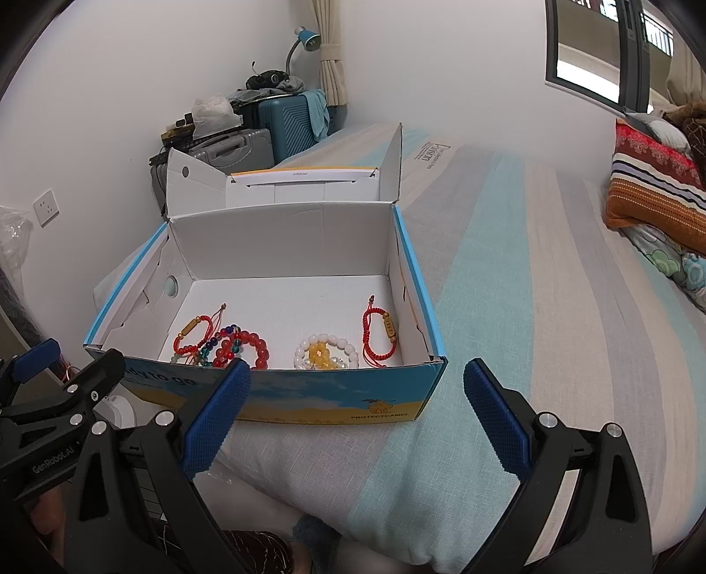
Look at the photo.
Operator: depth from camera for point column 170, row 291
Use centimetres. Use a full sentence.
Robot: The estimated depth of point column 170, row 291 from the camera is 33.3 cm.
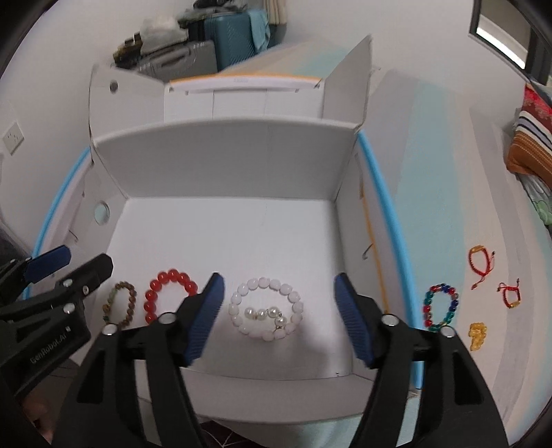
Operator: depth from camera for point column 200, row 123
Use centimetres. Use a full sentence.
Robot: The estimated depth of point column 200, row 123 from the camera is 18.8 cm.
